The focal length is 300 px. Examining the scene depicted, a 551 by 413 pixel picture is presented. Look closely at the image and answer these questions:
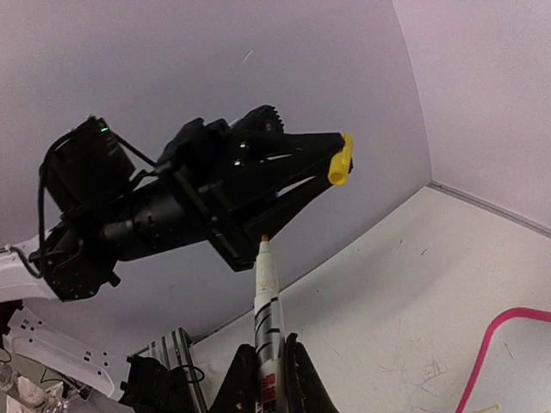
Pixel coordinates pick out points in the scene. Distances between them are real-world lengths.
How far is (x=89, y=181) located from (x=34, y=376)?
2.356ft

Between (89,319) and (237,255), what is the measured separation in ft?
1.715

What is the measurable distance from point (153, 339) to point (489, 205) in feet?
2.748

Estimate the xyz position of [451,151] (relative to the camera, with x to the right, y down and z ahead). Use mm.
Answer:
(453, -143, 633)

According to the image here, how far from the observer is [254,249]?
7.57 inches

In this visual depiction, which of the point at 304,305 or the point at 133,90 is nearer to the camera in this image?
the point at 133,90

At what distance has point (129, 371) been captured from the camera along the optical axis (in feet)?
1.178

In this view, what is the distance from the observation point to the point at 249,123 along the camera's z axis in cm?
25.1

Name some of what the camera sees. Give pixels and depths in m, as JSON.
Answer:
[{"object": "cap", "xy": [341, 159], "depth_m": 0.162}, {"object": "white marker", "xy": [268, 318], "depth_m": 0.094}]

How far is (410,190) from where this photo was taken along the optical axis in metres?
0.726

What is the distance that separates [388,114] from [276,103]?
283 mm

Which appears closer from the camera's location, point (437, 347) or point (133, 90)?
point (437, 347)

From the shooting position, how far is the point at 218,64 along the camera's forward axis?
1.509ft

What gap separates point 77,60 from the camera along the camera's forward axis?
0.369 meters

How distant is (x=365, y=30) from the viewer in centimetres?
53.7

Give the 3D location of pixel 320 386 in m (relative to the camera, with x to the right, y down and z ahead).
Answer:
(0.014, 0.047, 0.069)

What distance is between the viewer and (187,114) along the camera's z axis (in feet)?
1.547
